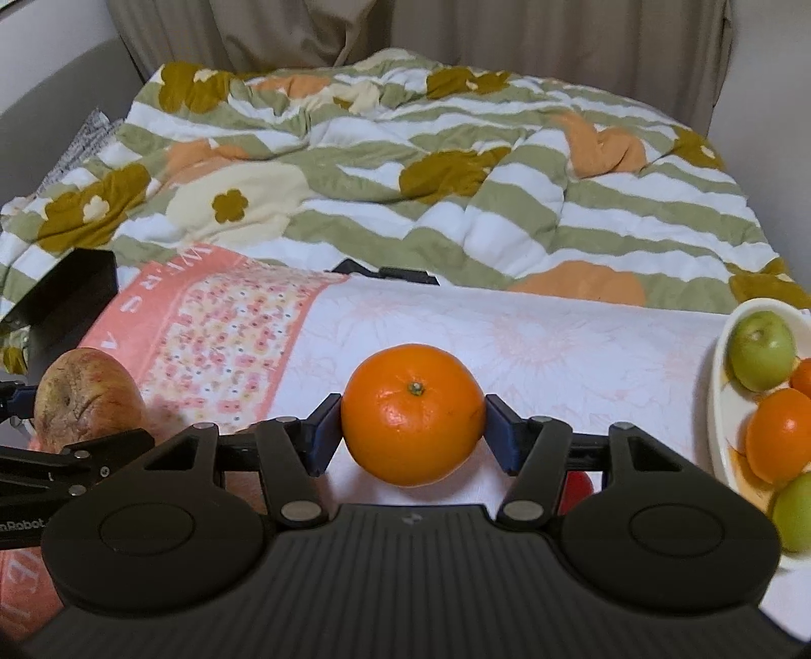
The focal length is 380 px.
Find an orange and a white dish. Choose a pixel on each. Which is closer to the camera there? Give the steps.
Orange: pixel (412, 406), depth ≈ 11.6 cm
White dish: pixel (730, 403), depth ≈ 17.9 cm
Comparison: 11.6 < 17.9
Closer: orange
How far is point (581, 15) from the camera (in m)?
0.806
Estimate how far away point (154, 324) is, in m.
0.245
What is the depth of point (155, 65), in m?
0.982
